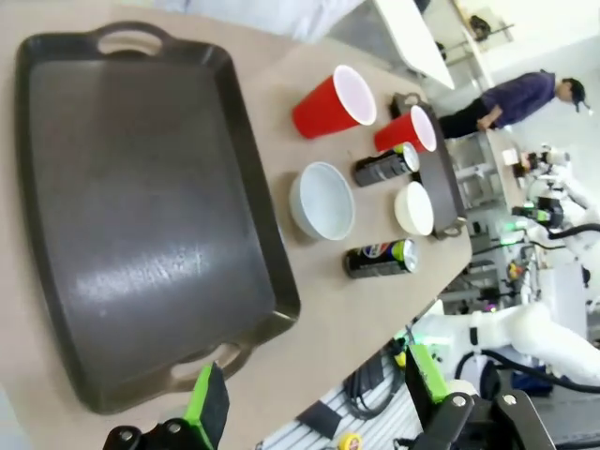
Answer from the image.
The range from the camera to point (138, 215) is 0.337 m.
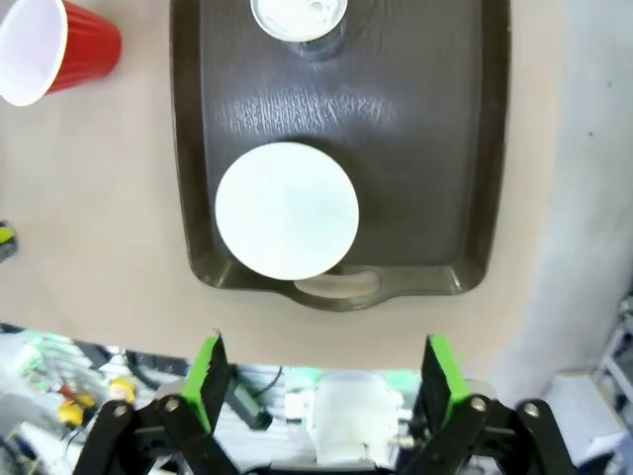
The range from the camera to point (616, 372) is 1.425 m.
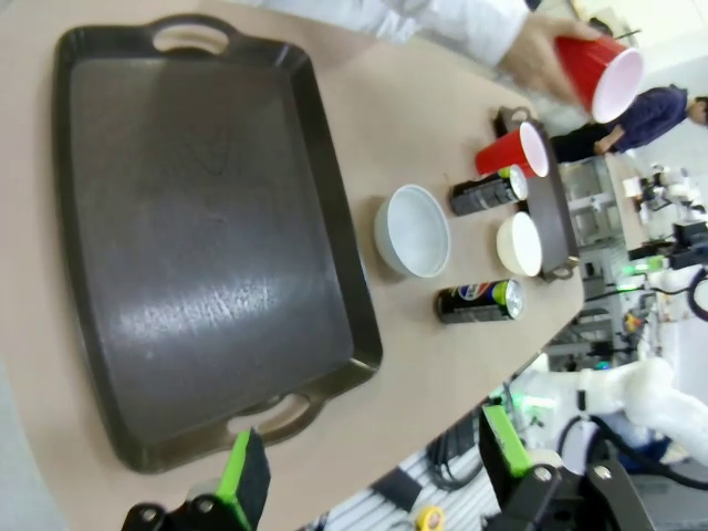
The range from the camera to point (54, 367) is 0.247 m.
